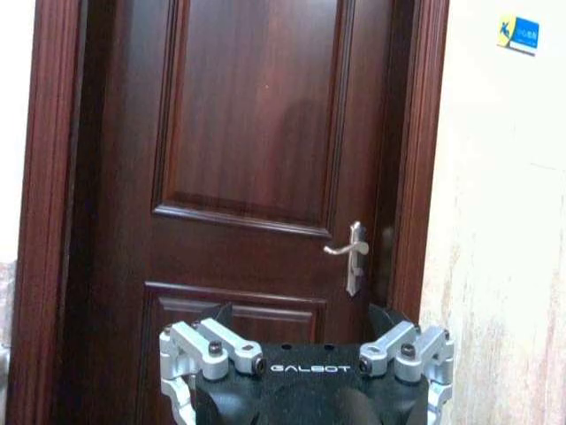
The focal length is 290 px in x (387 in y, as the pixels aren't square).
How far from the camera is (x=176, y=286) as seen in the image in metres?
0.626

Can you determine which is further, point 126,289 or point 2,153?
point 126,289

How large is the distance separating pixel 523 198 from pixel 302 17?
2.163 feet

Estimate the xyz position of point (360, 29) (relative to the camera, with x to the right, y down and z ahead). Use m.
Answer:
(0.169, -0.331, 0.677)

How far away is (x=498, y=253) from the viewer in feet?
2.395

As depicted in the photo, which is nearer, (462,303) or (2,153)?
(2,153)

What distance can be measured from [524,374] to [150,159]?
39.15 inches

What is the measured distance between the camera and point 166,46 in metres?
0.611

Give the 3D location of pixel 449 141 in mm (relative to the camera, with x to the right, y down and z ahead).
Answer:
(392, -139, 701)

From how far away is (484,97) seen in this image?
0.721 metres

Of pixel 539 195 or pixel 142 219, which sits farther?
pixel 539 195

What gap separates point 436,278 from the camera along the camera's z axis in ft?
2.272

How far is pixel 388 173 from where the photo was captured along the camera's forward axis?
65.9cm

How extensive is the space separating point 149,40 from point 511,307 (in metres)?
0.981

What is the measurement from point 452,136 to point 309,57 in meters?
0.376

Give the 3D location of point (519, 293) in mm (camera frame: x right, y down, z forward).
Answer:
(594, 146, 743)

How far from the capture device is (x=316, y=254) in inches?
26.69

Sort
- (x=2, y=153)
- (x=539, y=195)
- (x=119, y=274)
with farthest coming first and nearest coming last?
1. (x=539, y=195)
2. (x=119, y=274)
3. (x=2, y=153)

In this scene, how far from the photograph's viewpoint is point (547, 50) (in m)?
0.764

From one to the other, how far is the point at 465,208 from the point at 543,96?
12.89 inches

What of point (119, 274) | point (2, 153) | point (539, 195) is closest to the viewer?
point (2, 153)

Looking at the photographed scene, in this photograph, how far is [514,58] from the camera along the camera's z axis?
739mm

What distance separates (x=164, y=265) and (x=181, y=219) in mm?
84
